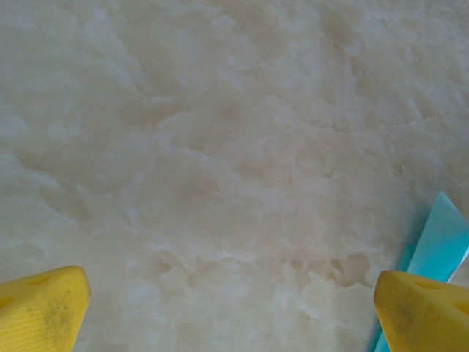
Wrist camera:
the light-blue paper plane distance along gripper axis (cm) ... 13.1
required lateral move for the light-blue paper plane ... right
